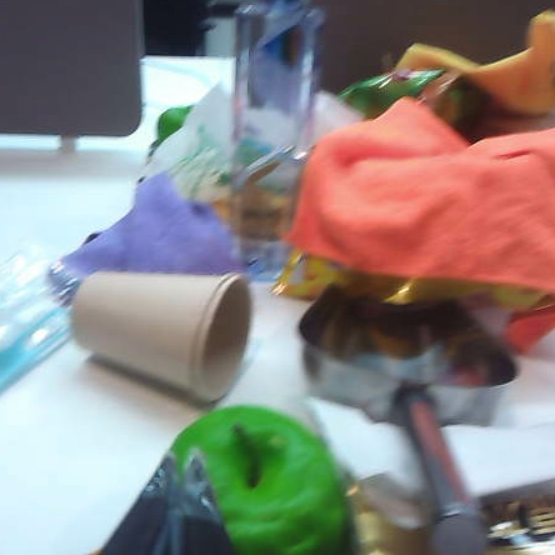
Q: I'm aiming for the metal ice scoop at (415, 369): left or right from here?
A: right
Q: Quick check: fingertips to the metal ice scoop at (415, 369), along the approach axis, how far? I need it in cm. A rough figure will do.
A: 19
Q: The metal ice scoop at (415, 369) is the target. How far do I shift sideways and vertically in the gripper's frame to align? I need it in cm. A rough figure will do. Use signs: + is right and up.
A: [11, -12]
